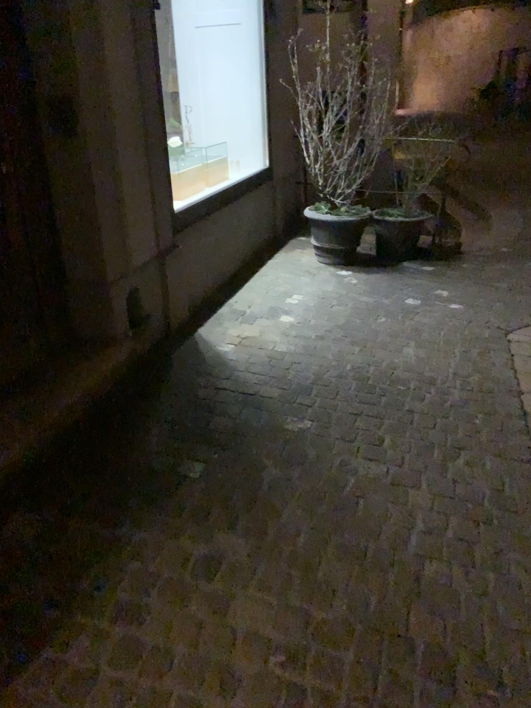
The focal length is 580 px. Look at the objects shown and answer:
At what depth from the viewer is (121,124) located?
109 inches

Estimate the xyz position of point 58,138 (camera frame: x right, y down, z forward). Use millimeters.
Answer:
(-898, -906, 2545)

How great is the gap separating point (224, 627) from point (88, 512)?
67 centimetres

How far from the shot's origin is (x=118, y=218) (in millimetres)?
2758

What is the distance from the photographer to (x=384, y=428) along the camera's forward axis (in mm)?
2502

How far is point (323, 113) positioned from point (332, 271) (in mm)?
1217

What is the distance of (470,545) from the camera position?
6.18 ft

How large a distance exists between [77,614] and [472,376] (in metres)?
2.19

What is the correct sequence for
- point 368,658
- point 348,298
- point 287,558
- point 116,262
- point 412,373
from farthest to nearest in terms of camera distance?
point 348,298, point 412,373, point 116,262, point 287,558, point 368,658

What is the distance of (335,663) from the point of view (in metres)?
1.48

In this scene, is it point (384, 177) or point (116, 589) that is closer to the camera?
point (116, 589)

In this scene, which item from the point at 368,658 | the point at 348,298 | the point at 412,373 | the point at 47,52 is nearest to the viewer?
the point at 368,658

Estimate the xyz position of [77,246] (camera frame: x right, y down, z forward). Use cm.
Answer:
(-87, -47, 272)

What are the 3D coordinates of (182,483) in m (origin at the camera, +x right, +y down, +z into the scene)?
(-0.30, 0.50, 2.13)

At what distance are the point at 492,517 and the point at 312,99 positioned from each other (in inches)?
141

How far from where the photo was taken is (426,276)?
463 centimetres

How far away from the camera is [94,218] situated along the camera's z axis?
2.67 m

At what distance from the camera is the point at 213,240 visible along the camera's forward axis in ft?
13.2

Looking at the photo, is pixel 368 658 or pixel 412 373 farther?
pixel 412 373

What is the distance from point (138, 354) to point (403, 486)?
5.10 ft

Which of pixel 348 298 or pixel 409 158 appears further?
pixel 409 158

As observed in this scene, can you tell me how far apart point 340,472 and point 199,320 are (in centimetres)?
173

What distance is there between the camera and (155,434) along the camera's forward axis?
2.42 m
